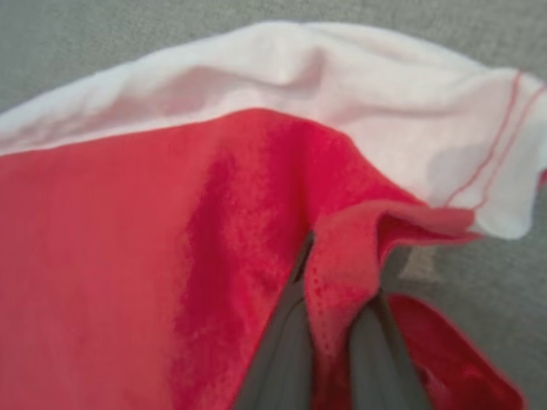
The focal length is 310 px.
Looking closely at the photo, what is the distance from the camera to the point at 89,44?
223mm

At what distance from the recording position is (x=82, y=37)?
230 mm

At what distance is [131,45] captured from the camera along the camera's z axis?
195mm

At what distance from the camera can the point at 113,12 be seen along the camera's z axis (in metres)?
0.212
